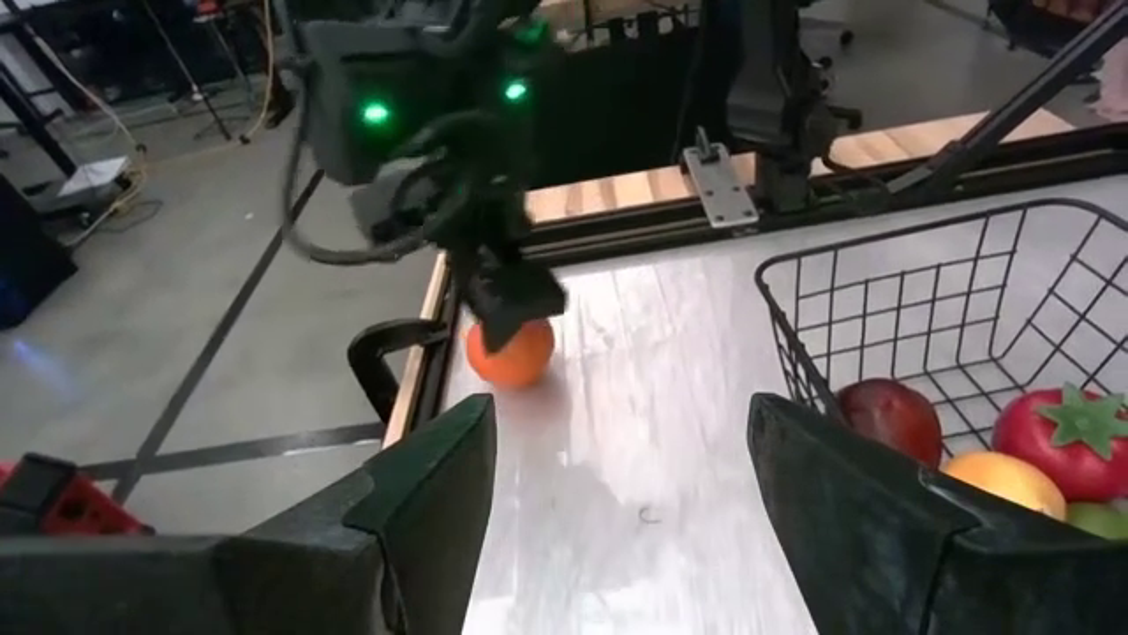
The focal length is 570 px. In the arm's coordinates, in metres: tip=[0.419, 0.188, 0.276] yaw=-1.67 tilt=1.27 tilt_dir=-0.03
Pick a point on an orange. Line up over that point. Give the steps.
Orange: pixel (989, 470)
Where the gripper would land: below the picture
Offset right in the picture ≈ 0.178 m
Offset up in the picture ≈ 0.120 m
Picture right, in the arm's axes = (cos(yaw), sin(yaw)) = (cos(-1.67), sin(-1.67)) = (-0.099, -0.995)
Picture up, in the arm's axes = (-sin(yaw), cos(yaw)) = (0.995, -0.099)
Move = offset right * picture right + offset up * picture up = 0.178 * (-0.099, -0.995) + 0.120 * (0.995, -0.099) = (0.102, -0.189) m
Goal = tip + move = (0.419, 0.188) + (0.102, -0.189) = (0.521, -0.001) m
Length of the move = sqrt(0.102^2 + (-0.189)^2) = 0.215 m
Lined up to begin with (within 0.02 m)? 0.215 >= 0.02, so no
